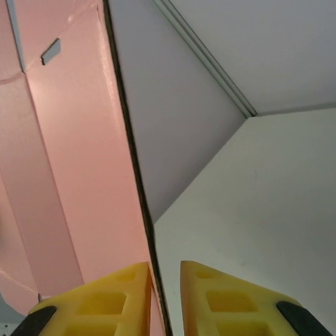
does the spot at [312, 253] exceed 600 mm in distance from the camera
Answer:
No
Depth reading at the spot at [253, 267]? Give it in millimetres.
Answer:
431 mm
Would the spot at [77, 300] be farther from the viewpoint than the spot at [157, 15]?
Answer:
No
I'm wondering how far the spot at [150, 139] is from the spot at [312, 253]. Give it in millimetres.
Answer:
491 mm
